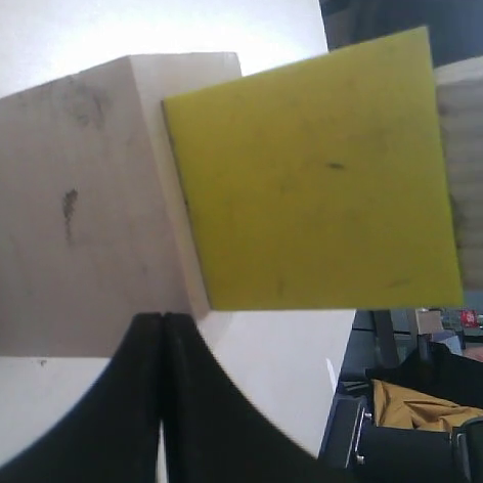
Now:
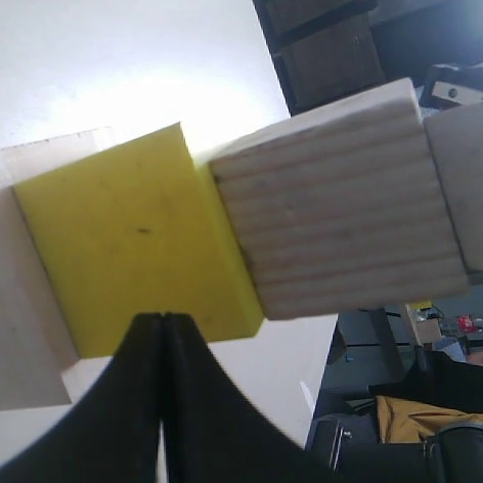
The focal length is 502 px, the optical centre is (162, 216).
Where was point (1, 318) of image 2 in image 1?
[129, 256]
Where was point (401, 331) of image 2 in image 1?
[401, 319]
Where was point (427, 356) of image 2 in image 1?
[428, 346]
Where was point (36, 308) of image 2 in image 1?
[177, 248]
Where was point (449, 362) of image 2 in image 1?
[448, 354]
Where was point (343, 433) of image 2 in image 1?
[364, 414]
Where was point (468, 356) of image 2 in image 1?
[464, 350]
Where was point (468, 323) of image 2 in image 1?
[470, 319]
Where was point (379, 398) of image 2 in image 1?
[375, 382]
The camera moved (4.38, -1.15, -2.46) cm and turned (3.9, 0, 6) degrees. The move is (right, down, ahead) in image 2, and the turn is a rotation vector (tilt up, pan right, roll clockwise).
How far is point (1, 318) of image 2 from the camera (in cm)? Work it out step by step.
Same point in image 1: (129, 256)
Lens distortion: small
Corrected for the turn = (129, 256) rotated by (-3.9, 0, -6) degrees = (135, 294)
Shift in x = 135 - 1 = 134 px
Pixels from centre = 135 - 162 = -27 px
Depth = (focal length * move right - pixels from centre * move ahead) / shift = (502 * 4.38 - (-27) * (-2.46)) / 134 = (2198.76 - 66.42) / 134 = 2132.34 / 134 = 15.9 cm
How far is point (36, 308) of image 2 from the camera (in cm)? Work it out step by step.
Same point in image 1: (177, 248)
Lens distortion: small
Corrected for the turn = (177, 248) rotated by (-3.9, 0, -6) degrees = (182, 281)
Shift in x = 182 - 36 = 146 px
Pixels from centre = 182 - 162 = 20 px
Depth = (focal length * move right - pixels from centre * move ahead) / shift = (502 * 4.38 - 20 * (-2.46)) / 146 = (2198.76 - (-49.2)) / 146 = 2247.96 / 146 = 15.4 cm
